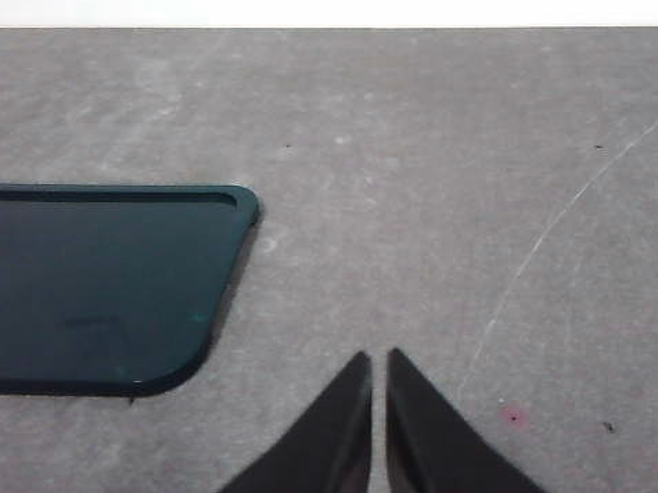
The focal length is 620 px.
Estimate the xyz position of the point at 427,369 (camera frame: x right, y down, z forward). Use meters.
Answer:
(0.043, 0.053, 0.272)

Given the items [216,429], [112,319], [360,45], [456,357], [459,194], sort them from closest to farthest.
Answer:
[216,429] → [456,357] → [112,319] → [459,194] → [360,45]

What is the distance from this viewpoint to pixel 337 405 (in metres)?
0.099

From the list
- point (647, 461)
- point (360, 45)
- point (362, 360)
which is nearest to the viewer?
point (362, 360)

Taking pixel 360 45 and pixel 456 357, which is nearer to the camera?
pixel 456 357

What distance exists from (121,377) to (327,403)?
0.648ft

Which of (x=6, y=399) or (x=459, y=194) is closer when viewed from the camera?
(x=6, y=399)

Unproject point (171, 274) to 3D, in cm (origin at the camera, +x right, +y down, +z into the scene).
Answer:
(-8.1, 1.5, 33.2)

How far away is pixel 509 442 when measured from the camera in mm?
239

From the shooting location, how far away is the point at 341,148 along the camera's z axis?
441 millimetres

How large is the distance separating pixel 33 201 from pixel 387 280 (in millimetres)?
232

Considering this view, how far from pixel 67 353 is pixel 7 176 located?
0.649ft

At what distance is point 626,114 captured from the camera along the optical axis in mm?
464

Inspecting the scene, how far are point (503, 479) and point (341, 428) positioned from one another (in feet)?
0.081

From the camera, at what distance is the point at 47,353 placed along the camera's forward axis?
29.2 centimetres

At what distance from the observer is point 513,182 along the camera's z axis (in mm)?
393

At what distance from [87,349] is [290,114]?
0.264 metres

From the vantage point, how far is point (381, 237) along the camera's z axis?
0.352 meters

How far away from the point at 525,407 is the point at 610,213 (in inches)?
6.32

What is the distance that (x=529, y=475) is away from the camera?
0.746 feet

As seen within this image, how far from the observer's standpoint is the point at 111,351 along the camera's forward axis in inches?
11.40

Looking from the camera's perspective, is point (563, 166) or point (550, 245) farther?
point (563, 166)

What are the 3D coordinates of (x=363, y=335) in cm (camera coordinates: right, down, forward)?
(1.6, 4.1, 29.1)
